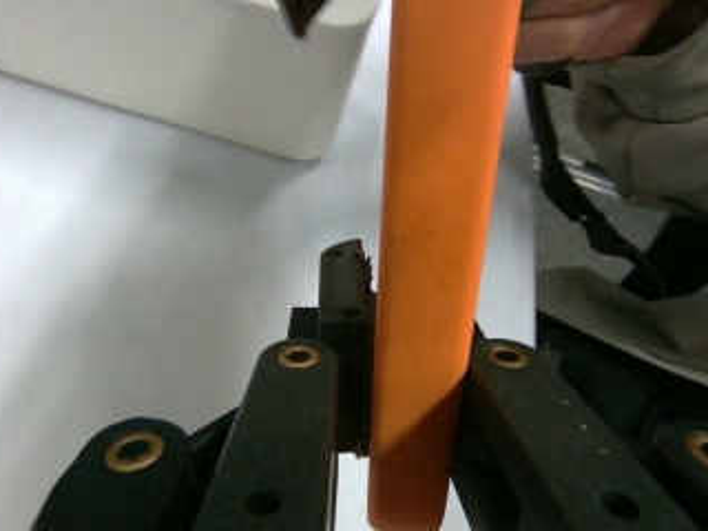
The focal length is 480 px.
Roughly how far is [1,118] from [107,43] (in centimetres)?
8.1

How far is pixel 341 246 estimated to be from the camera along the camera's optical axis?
12.5cm

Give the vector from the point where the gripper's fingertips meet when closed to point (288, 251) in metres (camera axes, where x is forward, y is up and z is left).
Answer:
(0.140, 0.015, 0.039)

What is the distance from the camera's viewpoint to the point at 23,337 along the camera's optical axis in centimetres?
19.9

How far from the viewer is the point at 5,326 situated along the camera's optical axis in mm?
200

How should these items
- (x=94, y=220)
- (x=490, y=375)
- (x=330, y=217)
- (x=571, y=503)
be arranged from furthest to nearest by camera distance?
1. (x=330, y=217)
2. (x=94, y=220)
3. (x=490, y=375)
4. (x=571, y=503)

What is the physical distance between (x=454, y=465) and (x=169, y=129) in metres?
0.262

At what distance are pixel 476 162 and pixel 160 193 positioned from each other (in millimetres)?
229

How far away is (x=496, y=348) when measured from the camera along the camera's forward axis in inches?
3.11

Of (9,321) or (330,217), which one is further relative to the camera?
(330,217)

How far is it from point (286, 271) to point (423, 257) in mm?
186

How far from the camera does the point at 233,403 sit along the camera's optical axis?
0.676 feet

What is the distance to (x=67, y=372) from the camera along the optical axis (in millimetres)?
196

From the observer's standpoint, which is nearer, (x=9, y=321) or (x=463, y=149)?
(x=463, y=149)

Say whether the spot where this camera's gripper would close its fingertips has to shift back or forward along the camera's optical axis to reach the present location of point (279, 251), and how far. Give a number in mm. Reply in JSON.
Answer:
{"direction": "forward", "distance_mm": 138}

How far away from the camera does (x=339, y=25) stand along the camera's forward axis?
0.674 feet

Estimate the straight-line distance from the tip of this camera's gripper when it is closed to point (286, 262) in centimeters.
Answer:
14.2

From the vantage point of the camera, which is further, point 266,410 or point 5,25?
point 5,25

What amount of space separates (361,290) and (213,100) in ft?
0.652

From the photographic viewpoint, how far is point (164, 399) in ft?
0.656

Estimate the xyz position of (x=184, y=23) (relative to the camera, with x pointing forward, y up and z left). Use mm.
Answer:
(217, 112, 78)

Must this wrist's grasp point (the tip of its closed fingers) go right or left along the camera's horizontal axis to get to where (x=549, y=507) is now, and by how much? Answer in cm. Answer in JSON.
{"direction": "right", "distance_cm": 1.7}

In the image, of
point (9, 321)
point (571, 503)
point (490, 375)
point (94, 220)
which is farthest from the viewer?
point (94, 220)

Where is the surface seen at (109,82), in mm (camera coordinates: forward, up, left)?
(257, 101, 135)

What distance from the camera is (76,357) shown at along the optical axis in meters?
0.200

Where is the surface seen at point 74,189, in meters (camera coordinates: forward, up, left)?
(0.243, 0.040, 0.147)

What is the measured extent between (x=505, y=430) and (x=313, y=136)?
0.228m
